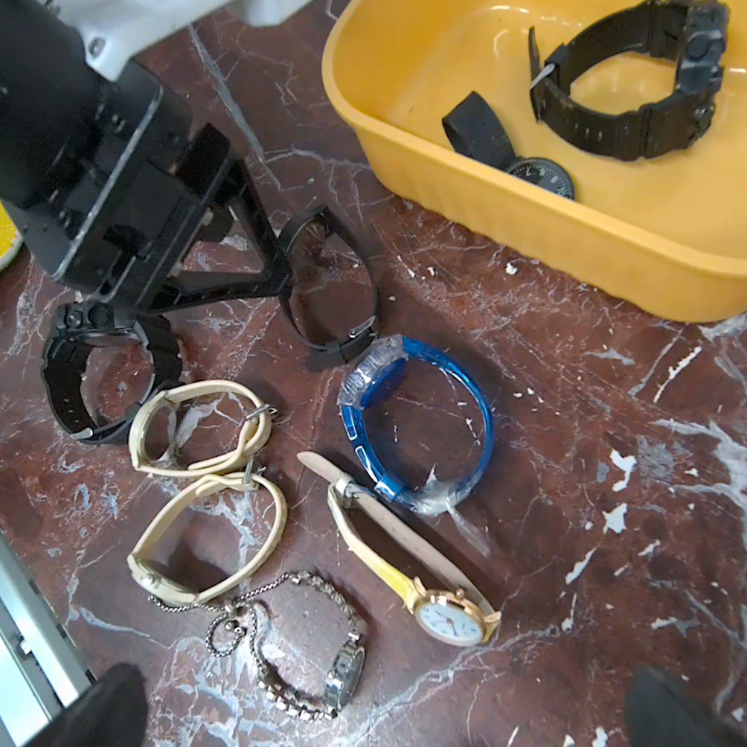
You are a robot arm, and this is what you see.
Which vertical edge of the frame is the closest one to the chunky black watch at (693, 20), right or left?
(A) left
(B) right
(B)
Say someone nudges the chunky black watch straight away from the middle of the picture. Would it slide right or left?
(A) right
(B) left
(A)
